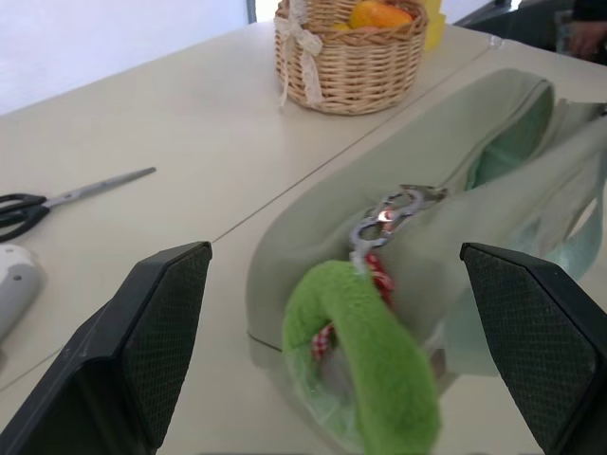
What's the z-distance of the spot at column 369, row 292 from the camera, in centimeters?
approx. 11.9 cm
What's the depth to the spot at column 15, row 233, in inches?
approx. 13.4 in
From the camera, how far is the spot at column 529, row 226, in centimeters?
approx. 15.3 cm
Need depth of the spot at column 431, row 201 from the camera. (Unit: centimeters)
approx. 14.6 cm
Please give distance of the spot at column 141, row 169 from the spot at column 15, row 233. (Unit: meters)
approx. 0.132 m
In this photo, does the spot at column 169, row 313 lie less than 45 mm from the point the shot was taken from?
no
